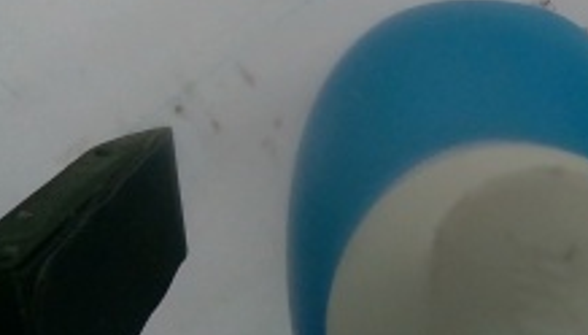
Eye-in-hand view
The camera's distance to the white cap near (519, 303) comes out to 4.0cm.
Pixel (93, 20) lies at roughly 25.3cm from the camera.
The camera's distance to pixel (47, 149) comes out to 26.3cm.
Between pixel (319, 14) and pixel (492, 276), the object deeper in the scene is pixel (319, 14).
